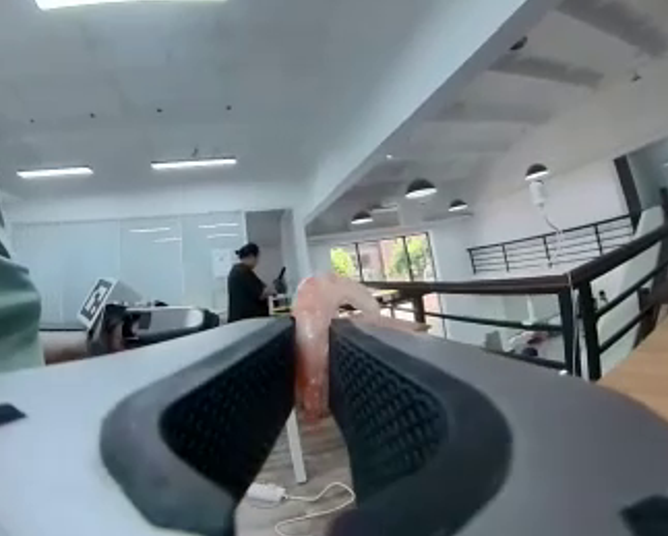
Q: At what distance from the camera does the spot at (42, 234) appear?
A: 4.31 m
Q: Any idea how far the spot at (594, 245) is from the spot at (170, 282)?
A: 8.48 m
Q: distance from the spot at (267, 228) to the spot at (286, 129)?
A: 1.87 m
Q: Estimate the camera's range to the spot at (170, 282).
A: 4.93 m
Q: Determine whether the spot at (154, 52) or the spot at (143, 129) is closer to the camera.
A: the spot at (154, 52)
